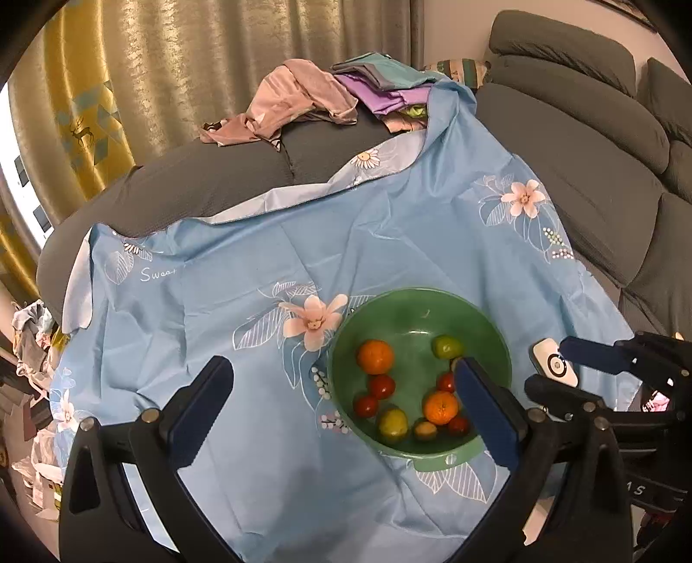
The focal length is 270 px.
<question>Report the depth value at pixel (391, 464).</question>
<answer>0.248 m</answer>
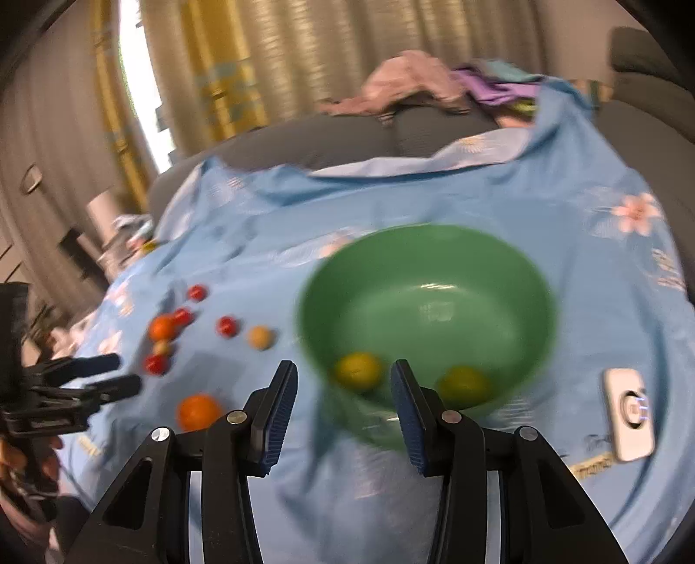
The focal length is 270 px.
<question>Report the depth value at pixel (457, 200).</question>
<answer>0.418 m</answer>
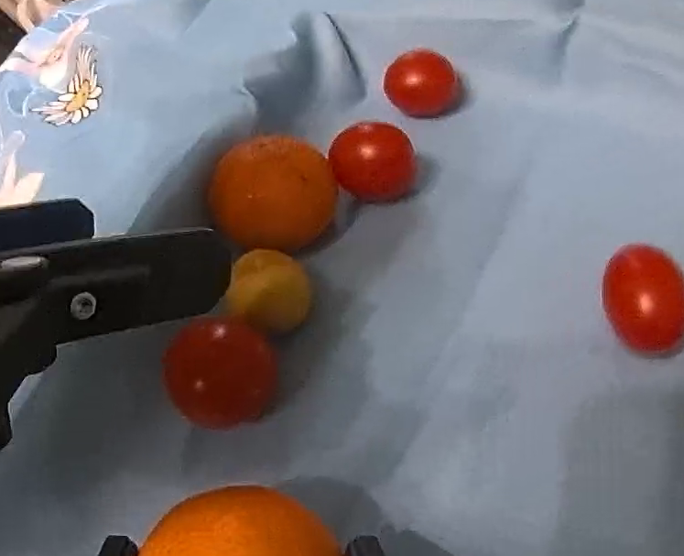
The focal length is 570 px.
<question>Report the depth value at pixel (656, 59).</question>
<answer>0.185 m</answer>
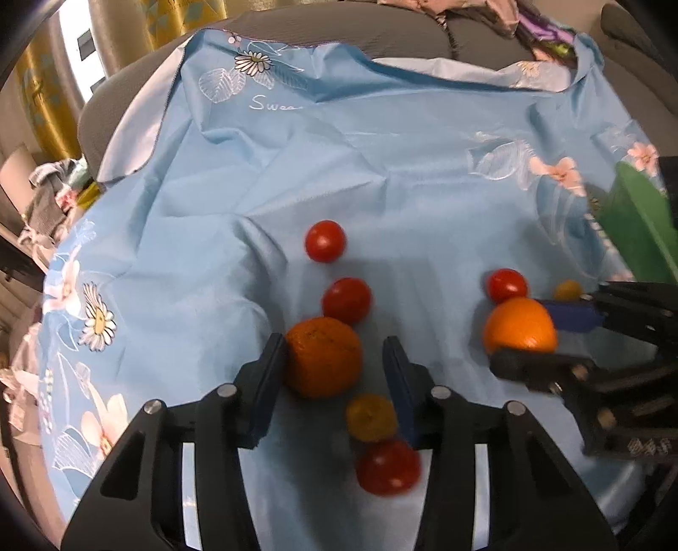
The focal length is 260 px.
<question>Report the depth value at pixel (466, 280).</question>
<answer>0.162 m</answer>
